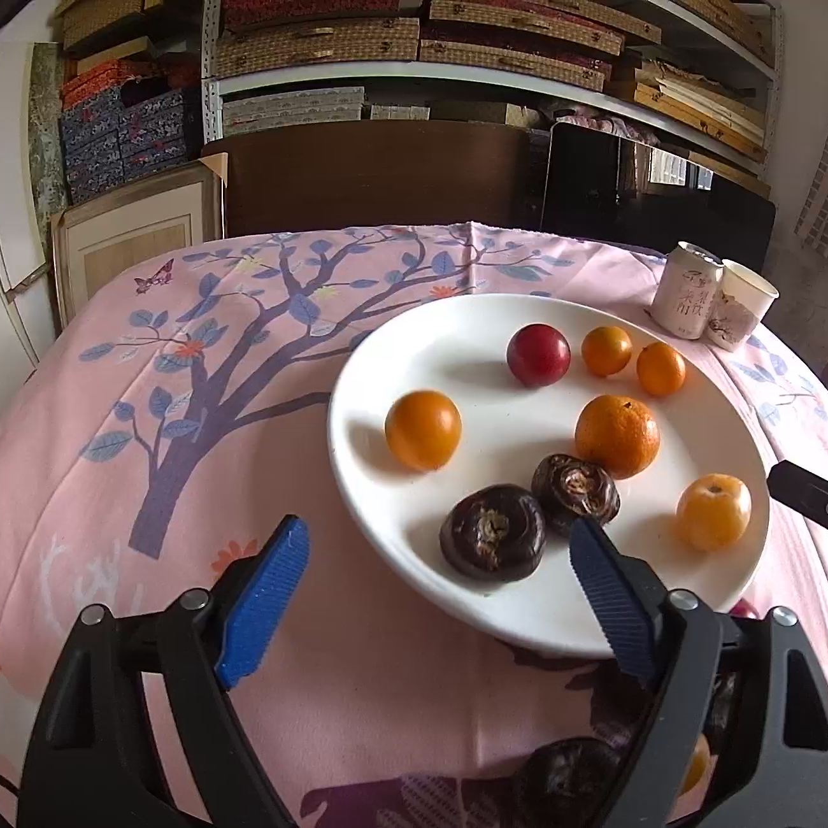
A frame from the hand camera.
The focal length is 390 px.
If the yellow fruit located at (714,510) gets picked up only if it is not farther from the camera than the red fruit located at (537,351), does the yellow fruit located at (714,510) get picked up?
a) yes
b) no
-> a
Which direction, right or left from the camera's perspective, does the yellow fruit located at (714,510) travel if someone pushes it directly toward the dark chestnut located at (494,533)?
a) right
b) left
-> b
If the aim is to nudge the red fruit located at (537,351) so it ends up nearer the yellow fruit located at (714,510), should the gripper contact the red fruit located at (537,351) on its left or right side from the camera's perspective?
a) left
b) right
-> a
Suppose a person claims the dark chestnut is farther from the lens than the red fruit located at (537,351). Is that person right or wrong?
a) right
b) wrong
-> b
